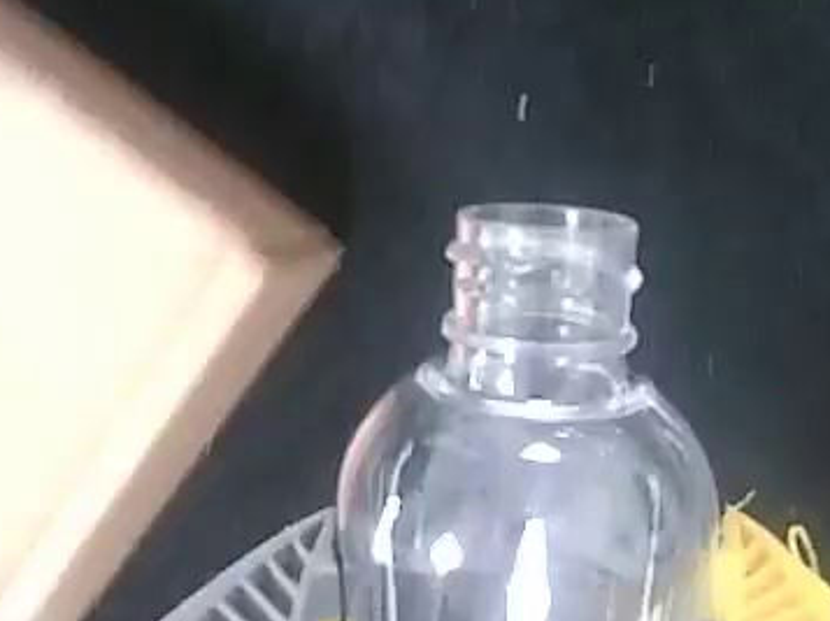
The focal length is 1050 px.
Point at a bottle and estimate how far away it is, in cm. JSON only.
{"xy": [531, 510], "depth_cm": 11.0}
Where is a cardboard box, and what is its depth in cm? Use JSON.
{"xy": [36, 284], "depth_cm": 29.4}
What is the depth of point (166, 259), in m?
0.289
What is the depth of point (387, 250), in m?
0.271
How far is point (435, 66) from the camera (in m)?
0.271
